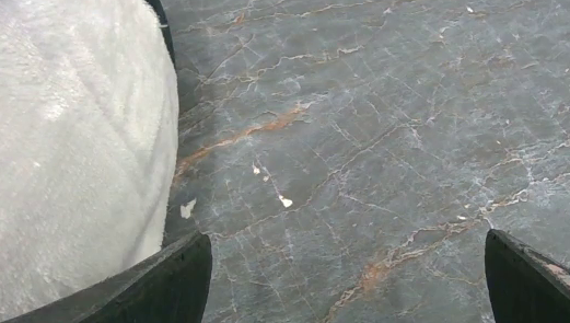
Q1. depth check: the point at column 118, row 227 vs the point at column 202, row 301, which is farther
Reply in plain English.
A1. I'd go with the point at column 118, row 227.

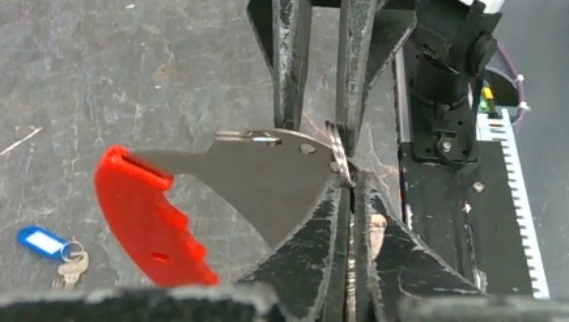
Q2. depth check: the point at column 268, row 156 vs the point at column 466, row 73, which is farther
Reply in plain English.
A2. I'd go with the point at column 466, row 73.

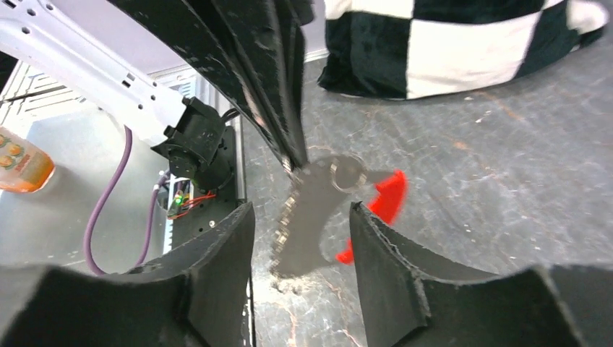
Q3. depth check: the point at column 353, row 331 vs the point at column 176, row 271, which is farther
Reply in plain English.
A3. I'd go with the point at column 353, row 331.

